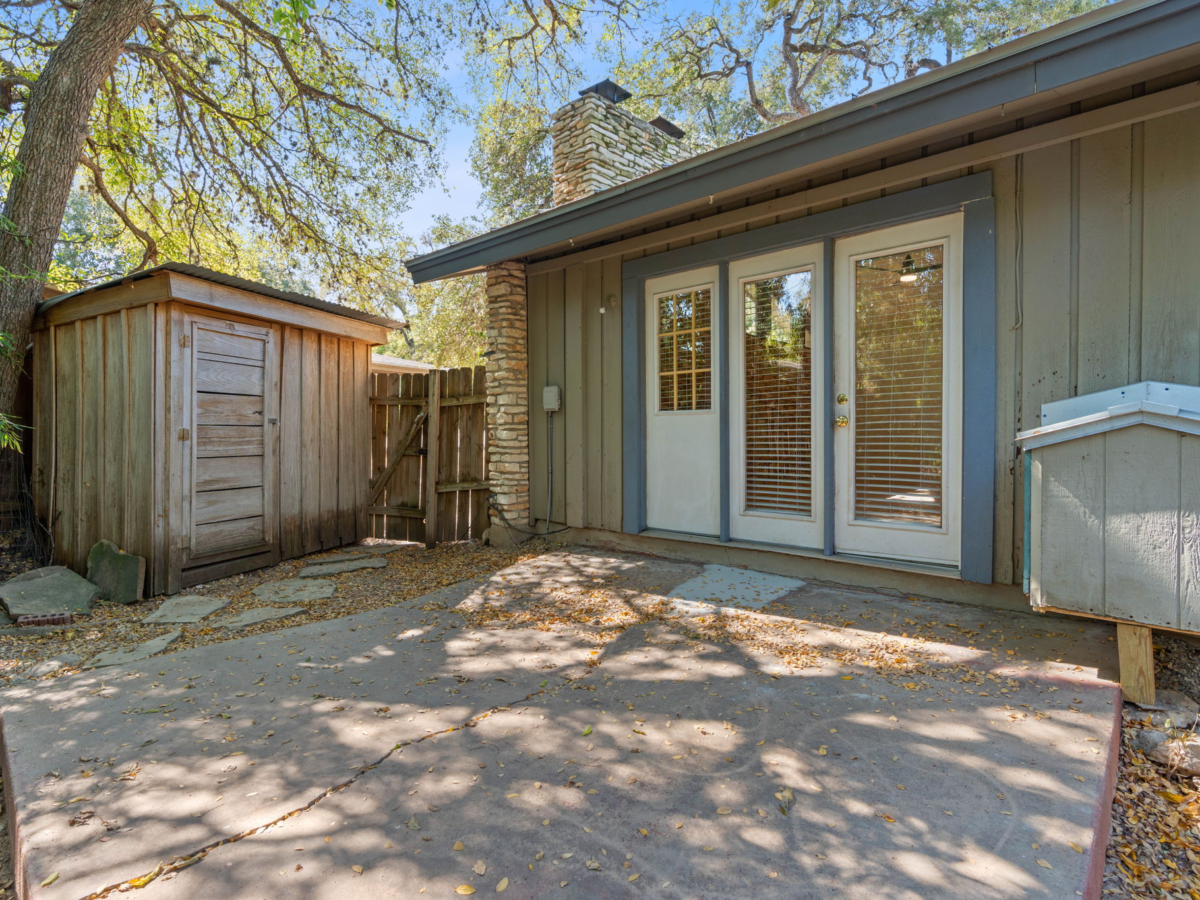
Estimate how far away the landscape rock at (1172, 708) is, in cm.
214.6
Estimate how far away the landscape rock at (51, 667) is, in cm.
288.9
